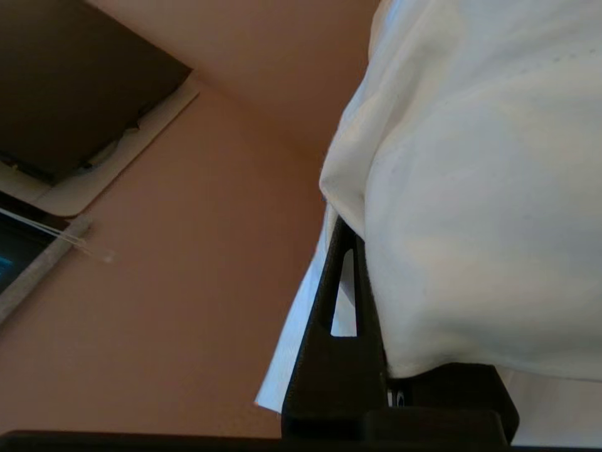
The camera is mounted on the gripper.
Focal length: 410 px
Can you tell how far the point at 160,219 is from the camera? Use a full sentence.
From where the picture was taken, the point at 160,219 is about 130 cm away.
Camera-to-point at 138,236 range? Use a full sentence.
The point at 138,236 has a depth from the camera of 121 cm.
Is the point at 298,170 located more distant from the camera compared to the point at 120,163? (Y/N)
Y
Find the distance between the point at 226,231 and the camera. Use a full sentence.
The point at 226,231 lies at roughly 142 cm from the camera.
Guess how far the point at 5,141 is from the lens. Use a full sentence.
Measured from the camera, the point at 5,141 is 95 cm away.
